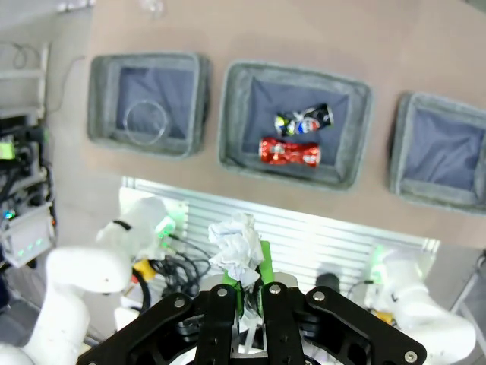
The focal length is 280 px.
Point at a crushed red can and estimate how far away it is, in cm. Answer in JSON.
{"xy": [276, 152], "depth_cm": 55.5}
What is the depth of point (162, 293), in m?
0.960
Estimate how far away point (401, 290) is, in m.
0.611
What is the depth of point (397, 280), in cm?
64.6
